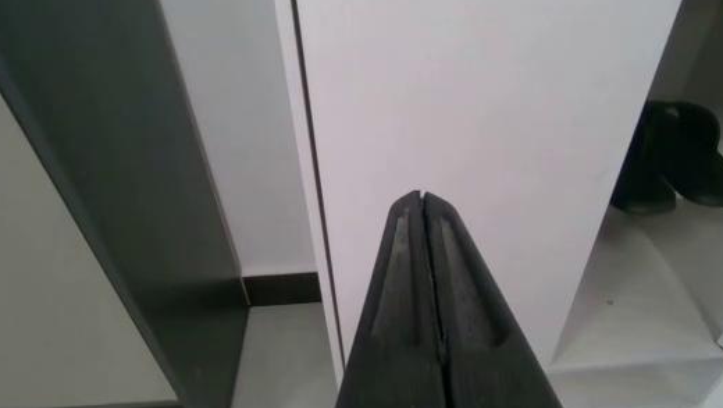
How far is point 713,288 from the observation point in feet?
1.724

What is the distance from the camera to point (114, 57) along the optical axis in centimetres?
42.0

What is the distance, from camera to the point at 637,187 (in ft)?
1.385

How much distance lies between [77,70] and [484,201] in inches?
13.16

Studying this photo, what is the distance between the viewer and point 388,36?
0.283 meters

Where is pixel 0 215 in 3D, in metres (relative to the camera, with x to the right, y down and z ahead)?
(-0.272, 0.009, 0.352)

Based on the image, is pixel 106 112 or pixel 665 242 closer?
pixel 106 112

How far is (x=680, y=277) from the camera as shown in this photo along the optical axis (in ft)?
1.938

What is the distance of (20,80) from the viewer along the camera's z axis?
11.94 inches

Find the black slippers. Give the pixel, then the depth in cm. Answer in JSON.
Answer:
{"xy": [677, 152], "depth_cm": 46.7}

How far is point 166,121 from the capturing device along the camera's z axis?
1.695 ft

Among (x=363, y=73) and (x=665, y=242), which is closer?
(x=363, y=73)

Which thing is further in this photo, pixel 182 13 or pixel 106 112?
pixel 182 13

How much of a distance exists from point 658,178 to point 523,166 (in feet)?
0.652

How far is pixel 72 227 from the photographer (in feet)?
1.190

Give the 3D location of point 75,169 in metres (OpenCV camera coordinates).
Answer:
(-0.215, -0.026, 0.351)

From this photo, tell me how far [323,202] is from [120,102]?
0.218 meters

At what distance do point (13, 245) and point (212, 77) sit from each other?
0.949 feet
